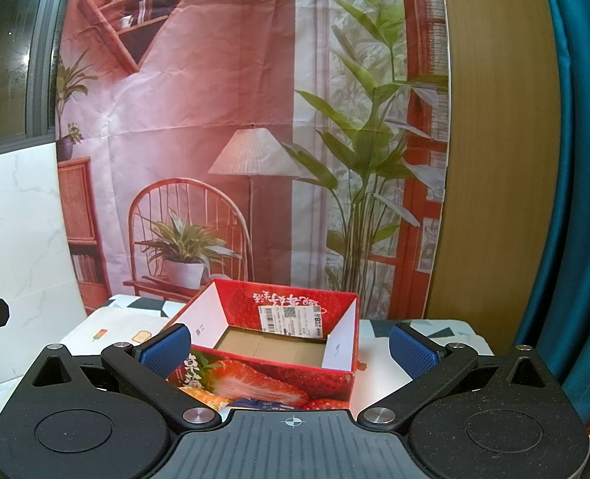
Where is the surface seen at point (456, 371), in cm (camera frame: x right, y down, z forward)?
(4.5, 3.6, 7.0)

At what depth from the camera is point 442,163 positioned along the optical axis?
2.254 feet

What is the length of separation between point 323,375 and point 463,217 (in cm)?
54.6

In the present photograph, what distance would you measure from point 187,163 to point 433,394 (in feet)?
2.717

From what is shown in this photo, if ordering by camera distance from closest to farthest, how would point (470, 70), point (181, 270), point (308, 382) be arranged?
point (308, 382), point (470, 70), point (181, 270)

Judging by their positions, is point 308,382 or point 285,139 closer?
point 308,382

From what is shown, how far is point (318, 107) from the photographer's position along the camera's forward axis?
2.281 feet

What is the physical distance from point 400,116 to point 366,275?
0.422 metres

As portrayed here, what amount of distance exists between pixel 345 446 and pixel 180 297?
0.967m

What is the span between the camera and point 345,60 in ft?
2.126

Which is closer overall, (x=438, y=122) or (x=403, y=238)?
(x=438, y=122)

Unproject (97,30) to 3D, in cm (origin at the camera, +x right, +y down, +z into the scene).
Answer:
(-63.9, -69.6, 67.1)

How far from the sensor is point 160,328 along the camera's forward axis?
0.660 meters

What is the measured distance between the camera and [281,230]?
31.94 inches

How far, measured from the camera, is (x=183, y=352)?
0.115m

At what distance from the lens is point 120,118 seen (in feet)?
2.502

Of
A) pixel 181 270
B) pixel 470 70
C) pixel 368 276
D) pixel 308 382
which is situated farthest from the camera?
pixel 181 270

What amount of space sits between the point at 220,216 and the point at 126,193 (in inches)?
12.72

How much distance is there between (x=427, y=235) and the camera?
2.450 feet

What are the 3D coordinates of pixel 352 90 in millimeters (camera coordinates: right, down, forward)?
(139, -360, 670)

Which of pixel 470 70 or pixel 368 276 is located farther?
pixel 368 276

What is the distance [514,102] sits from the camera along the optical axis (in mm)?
521

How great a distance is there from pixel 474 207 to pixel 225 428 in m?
0.768
